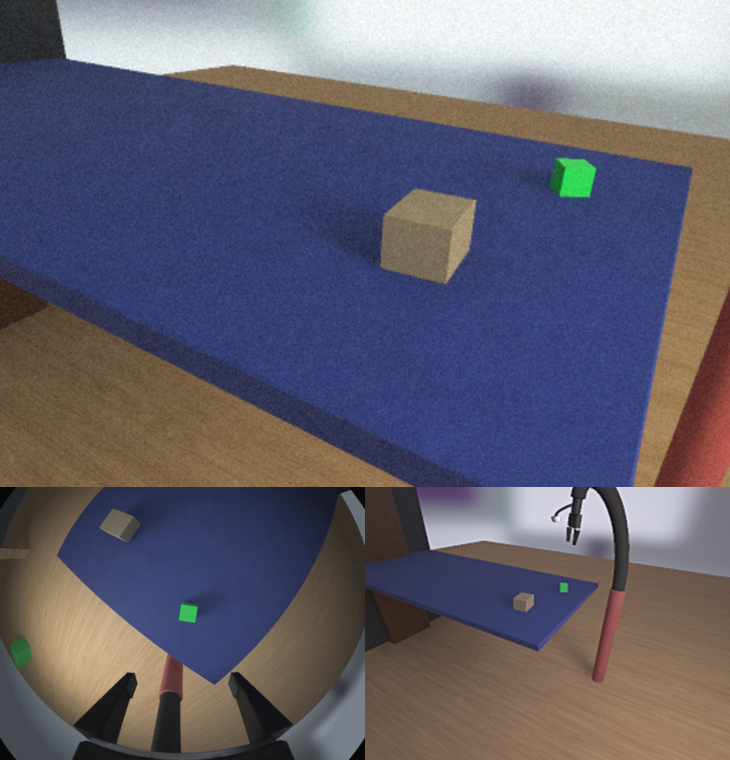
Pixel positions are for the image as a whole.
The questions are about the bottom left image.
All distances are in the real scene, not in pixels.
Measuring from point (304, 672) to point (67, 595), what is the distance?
3.231 m

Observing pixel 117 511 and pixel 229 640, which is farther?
pixel 229 640

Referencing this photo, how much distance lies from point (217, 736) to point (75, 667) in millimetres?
2430

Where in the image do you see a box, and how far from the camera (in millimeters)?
(120,524), 245 millimeters

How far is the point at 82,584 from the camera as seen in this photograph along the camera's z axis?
1.000 metres

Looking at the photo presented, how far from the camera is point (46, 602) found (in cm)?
103.7

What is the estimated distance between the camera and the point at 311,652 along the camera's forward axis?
1.213 m

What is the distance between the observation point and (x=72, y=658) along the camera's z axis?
4.065 feet

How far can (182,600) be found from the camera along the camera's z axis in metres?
0.357

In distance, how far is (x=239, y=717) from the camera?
150.8cm

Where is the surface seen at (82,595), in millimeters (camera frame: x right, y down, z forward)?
(-975, -275, 1031)

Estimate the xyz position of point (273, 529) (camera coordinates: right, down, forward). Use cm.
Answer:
(29.3, -30.2, 28.5)

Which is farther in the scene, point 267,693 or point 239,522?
point 267,693

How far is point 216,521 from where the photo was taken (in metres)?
0.291

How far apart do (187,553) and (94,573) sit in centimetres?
28.7

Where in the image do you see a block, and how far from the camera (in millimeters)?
[188,612], 325 millimeters

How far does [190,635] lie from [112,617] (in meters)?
0.966

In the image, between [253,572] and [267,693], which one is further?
[267,693]

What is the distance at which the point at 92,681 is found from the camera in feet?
4.364
